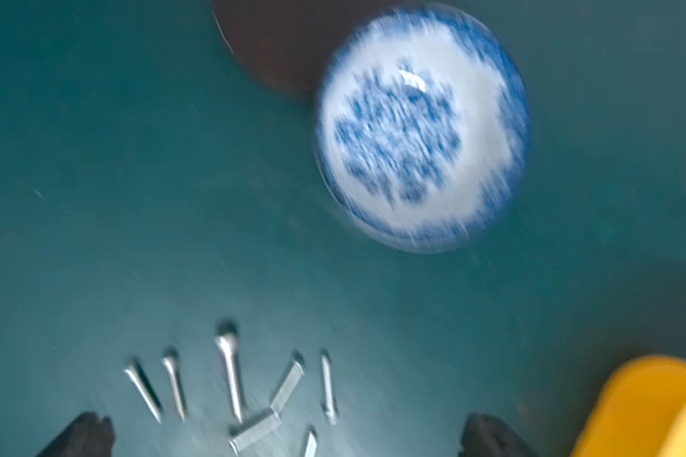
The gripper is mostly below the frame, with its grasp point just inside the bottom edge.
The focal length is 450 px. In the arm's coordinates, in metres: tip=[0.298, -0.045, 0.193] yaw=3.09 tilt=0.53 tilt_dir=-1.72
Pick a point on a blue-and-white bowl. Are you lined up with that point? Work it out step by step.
Blue-and-white bowl: pixel (421, 106)
Going straight down, the gripper lands at: (272, 294)
Error right in the image ≈ 0.092 m
Error up in the image ≈ 0.109 m
Image right, in the arm's axes = (cos(yaw), sin(yaw)) = (cos(3.09), sin(3.09)) = (-0.999, 0.052)
Image up, in the arm's axes = (-sin(yaw), cos(yaw)) = (-0.052, -0.999)
Move = error right × image right + error up × image up = 0.092 × (-0.999, 0.052) + 0.109 × (-0.052, -0.999) = (-0.098, -0.104) m
Target = tip + move = (0.298, -0.045) + (-0.098, -0.104) = (0.200, -0.149) m
Length of the move = √((-0.098)² + (-0.104)²) = 0.143 m
Lined up (within 0.02 m)? 0.143 ≥ 0.02, so no
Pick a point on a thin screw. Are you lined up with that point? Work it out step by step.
Thin screw: pixel (132, 369)
Going straight down, the gripper lands at: (272, 294)
Error right in the image ≈ -0.085 m
Error up in the image ≈ -0.041 m
Image right, in the arm's axes = (cos(yaw), sin(yaw)) = (cos(3.09), sin(3.09)) = (-0.999, 0.052)
Image up, in the arm's axes = (-sin(yaw), cos(yaw)) = (-0.052, -0.999)
Move = error right × image right + error up × image up = -0.085 × (-0.999, 0.052) + (-0.041) × (-0.052, -0.999) = (0.087, 0.037) m
Target = tip + move = (0.298, -0.045) + (0.087, 0.037) = (0.385, -0.008) m
Length of the move = √(0.087² + 0.037²) = 0.095 m
Lined up (within 0.02 m)? 0.095 ≥ 0.02, so no
